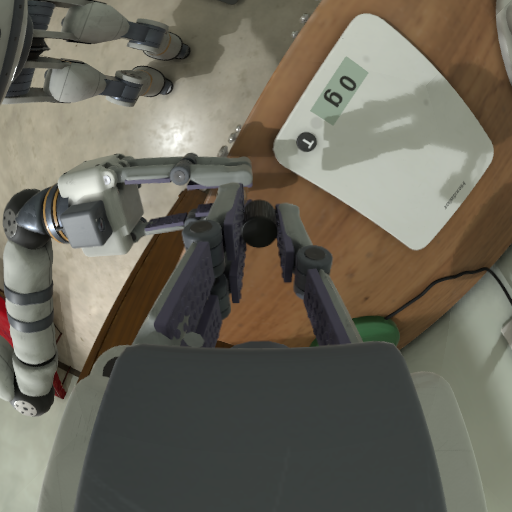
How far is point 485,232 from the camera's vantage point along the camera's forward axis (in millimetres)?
261

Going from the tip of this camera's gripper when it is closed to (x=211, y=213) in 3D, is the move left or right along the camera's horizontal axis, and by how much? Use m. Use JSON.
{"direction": "left", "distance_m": 0.021}

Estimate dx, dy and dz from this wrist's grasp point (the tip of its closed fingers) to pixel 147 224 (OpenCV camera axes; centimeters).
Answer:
(-10.0, -1.6, 7.9)

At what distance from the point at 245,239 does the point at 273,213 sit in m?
0.022

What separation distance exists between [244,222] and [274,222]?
0.051ft

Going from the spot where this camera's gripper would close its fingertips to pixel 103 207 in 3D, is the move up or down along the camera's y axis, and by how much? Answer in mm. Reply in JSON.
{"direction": "up", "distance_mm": 26}

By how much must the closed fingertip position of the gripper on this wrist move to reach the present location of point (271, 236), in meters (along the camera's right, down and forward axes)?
(0.006, 0.002, 0.001)

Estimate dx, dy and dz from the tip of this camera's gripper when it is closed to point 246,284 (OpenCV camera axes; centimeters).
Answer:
(-1.4, 4.9, 18.8)

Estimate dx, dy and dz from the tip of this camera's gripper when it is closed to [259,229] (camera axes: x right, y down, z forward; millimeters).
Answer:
(0, -2, -1)

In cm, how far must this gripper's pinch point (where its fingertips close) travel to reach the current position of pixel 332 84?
14.6

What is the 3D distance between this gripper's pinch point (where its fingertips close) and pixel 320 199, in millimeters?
141

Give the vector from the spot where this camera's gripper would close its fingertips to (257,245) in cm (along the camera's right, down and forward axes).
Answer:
(-0.1, 0.6, 0.5)

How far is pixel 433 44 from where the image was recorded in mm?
138

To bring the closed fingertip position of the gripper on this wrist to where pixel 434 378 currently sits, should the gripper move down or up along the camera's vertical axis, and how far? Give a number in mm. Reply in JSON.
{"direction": "down", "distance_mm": 37}

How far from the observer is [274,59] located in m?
0.785

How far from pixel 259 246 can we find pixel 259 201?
26 mm

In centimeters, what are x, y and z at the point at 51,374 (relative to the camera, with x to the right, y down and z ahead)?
(-28.3, 16.4, 23.8)

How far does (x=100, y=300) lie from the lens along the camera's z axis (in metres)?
1.632

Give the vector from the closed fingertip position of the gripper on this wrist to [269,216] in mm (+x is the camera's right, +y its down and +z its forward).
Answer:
(5, -9, -2)

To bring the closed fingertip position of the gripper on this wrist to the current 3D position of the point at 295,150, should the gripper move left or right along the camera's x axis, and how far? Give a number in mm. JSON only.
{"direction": "right", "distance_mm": 32}
